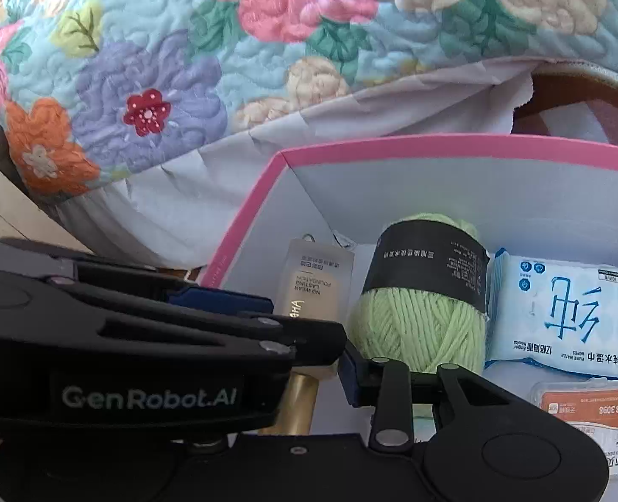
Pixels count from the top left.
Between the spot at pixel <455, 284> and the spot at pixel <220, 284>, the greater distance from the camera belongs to the spot at pixel <220, 284>.
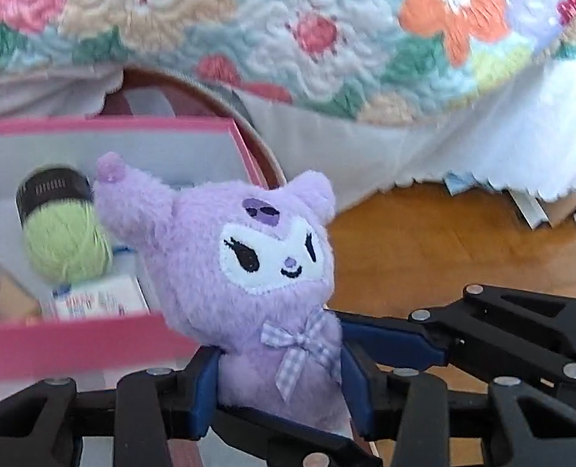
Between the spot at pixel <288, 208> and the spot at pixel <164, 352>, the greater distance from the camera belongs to the spot at pixel <164, 352>.
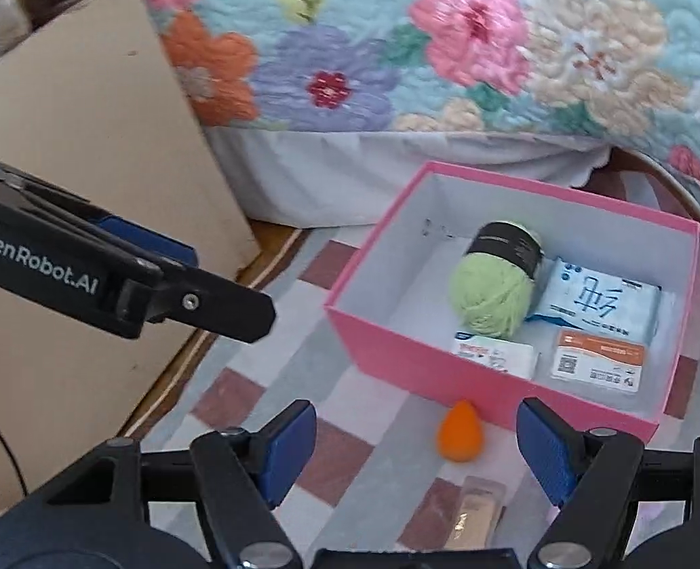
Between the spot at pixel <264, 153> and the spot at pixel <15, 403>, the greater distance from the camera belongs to the spot at pixel <264, 153>.
